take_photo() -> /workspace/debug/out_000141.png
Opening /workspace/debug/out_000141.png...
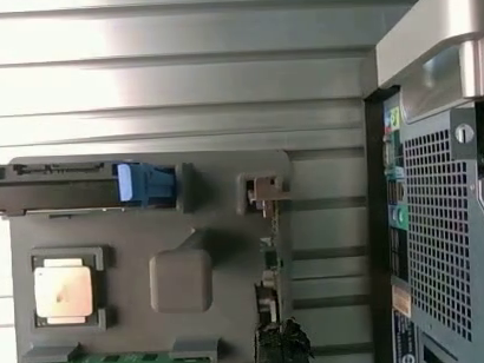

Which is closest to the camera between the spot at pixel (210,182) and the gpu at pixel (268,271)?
gpu at pixel (268,271)
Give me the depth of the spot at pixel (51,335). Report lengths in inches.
14.1
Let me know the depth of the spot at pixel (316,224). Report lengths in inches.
14.5
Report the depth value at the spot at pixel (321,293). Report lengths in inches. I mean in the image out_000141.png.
14.5
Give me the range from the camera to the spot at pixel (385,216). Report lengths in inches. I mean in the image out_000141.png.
13.8
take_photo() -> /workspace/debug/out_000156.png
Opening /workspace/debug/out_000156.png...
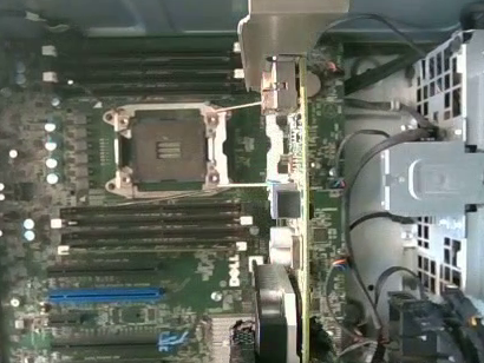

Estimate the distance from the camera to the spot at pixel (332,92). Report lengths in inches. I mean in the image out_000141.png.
14.6
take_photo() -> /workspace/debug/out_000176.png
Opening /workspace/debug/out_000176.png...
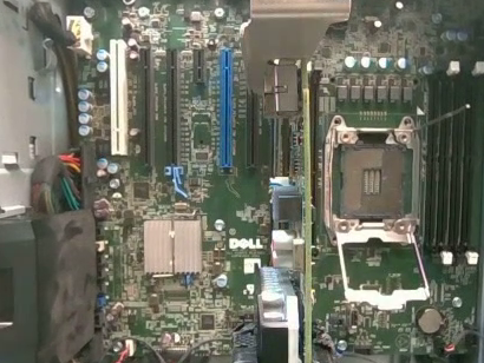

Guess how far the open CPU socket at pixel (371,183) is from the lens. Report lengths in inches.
14.4
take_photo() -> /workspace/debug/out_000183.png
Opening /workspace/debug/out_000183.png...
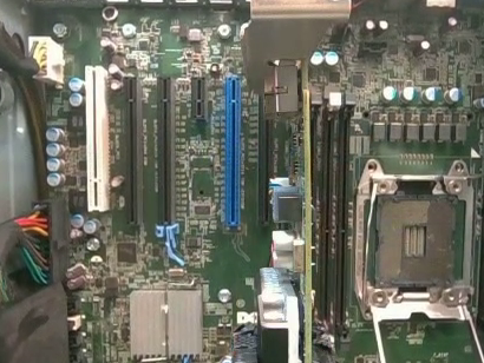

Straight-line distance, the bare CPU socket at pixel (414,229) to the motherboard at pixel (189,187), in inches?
5.7
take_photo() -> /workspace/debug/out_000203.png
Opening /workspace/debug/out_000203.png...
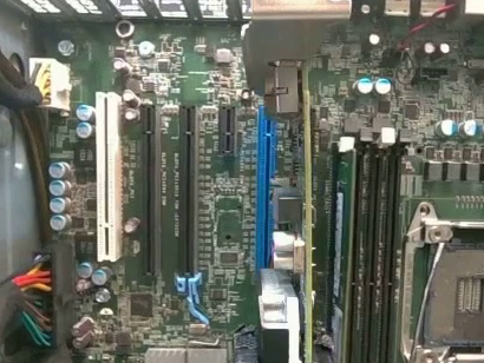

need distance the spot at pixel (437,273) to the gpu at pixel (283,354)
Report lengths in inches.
6.3
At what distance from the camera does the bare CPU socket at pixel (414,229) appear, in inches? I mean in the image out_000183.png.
11.5
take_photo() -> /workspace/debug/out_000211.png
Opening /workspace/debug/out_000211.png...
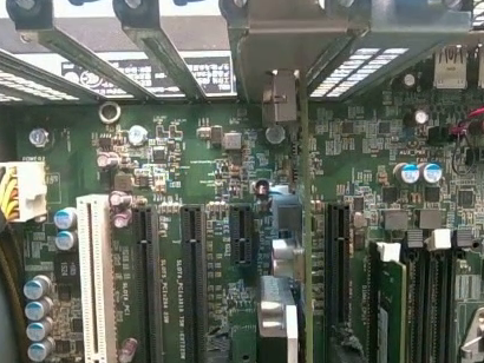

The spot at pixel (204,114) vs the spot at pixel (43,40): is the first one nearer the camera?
no
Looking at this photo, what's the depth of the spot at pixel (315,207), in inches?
7.9
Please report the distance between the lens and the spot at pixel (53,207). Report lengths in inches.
7.9
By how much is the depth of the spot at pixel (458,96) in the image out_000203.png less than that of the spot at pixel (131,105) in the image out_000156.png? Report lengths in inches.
5.2
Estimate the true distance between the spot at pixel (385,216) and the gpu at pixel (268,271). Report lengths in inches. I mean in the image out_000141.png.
4.4
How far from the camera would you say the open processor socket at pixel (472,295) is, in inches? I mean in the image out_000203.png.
9.9
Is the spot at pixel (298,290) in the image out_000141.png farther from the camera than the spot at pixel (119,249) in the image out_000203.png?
yes
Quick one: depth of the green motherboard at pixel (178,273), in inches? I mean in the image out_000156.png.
15.0
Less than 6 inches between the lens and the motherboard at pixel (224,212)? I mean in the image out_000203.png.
no
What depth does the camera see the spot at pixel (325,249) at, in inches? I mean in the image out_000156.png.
15.0
